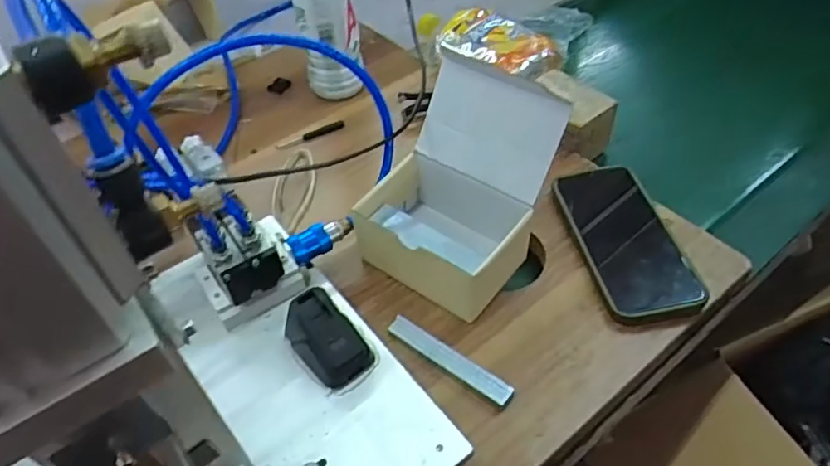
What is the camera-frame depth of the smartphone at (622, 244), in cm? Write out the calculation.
Opposite edges: (593, 170), (666, 318)
Real size parallel to the image plane ≈ 14.5 cm
Size in pixels = √((666 − 593)² + (318 − 170)²) = 165 px
Focal length ≈ 590 px
Distance = focal length × real size ÷ size in pixels = 590 × 14.5 ÷ 165 = 51.8 cm
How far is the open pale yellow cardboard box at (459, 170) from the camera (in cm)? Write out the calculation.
Opposite edges: (532, 81), (412, 290)
Real size parallel to the image plane ≈ 19.5 cm
Size in pixels = √((532 − 412)² + (290 − 81)²) = 241 px
Distance = focal length × real size ÷ size in pixels = 590 × 19.5 ÷ 241 = 47.7 cm
